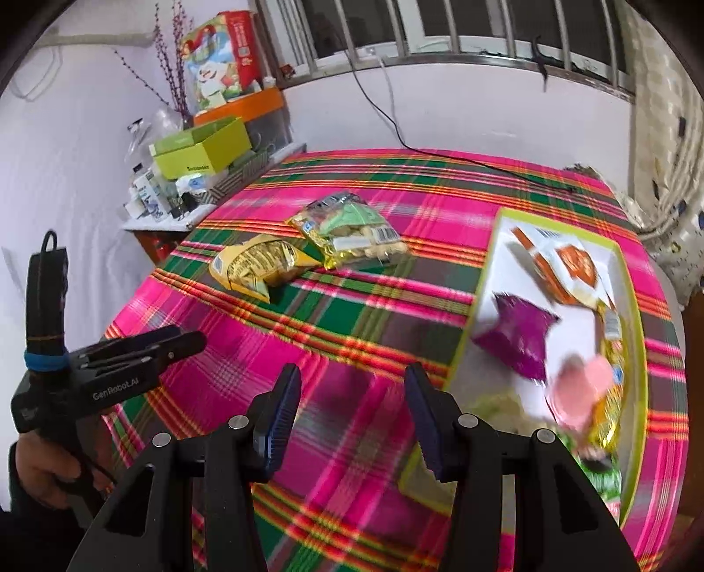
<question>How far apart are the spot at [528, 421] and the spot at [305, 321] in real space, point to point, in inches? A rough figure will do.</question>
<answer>approx 8 inches</answer>
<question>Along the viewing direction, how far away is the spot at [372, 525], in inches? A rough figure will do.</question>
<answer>I'd say 5 inches.</answer>
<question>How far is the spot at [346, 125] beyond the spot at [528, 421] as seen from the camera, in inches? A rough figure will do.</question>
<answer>The spot at [346, 125] is 22 inches farther back.</answer>
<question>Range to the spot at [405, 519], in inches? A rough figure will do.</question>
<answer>I'd estimate 5 inches.</answer>
